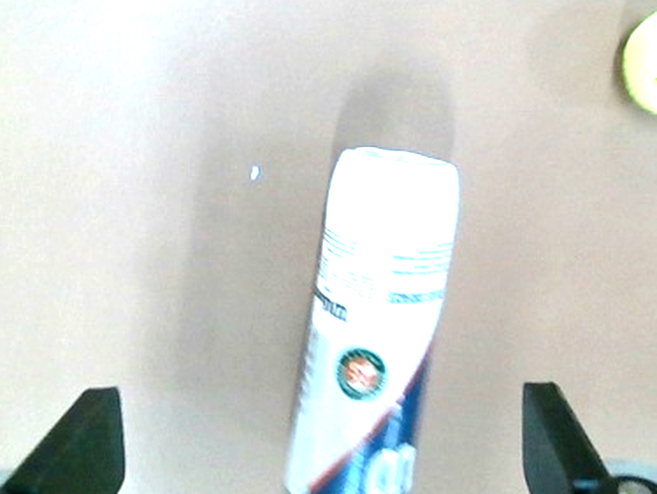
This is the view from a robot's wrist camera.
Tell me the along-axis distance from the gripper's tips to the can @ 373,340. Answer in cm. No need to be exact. 20cm
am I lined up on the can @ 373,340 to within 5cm no
